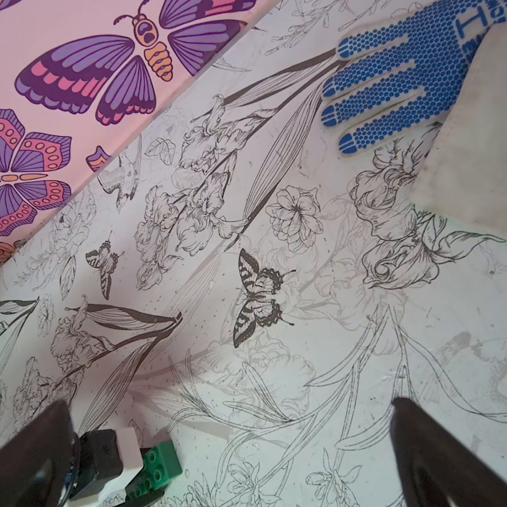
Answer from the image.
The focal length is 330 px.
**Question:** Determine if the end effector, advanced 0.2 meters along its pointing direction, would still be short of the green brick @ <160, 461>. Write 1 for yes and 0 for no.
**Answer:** 0

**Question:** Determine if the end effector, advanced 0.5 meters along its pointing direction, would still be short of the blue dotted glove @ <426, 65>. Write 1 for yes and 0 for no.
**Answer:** 0

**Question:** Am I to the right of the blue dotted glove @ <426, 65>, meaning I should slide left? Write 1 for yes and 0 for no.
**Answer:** 0

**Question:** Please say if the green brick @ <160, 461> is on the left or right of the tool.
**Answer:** Left

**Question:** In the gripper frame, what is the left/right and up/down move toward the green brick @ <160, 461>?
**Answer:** Left by 0.071 meters / down by 0.245 meters

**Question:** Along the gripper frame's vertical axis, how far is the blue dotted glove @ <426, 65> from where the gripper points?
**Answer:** Up by 0.084 meters

